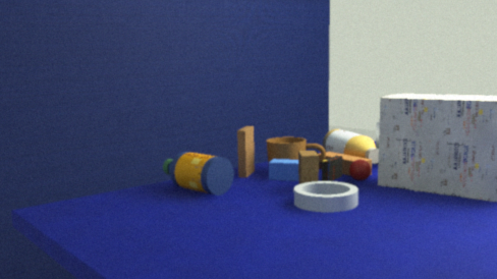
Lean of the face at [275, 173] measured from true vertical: 0 deg
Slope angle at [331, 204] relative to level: 90 deg
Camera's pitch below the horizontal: 9 deg
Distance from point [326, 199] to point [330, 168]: 19.4 centimeters
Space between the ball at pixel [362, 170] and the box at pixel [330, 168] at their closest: 2.2 centimeters
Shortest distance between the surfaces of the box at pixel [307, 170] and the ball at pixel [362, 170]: 7.4 centimeters
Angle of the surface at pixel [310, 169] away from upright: 0 deg
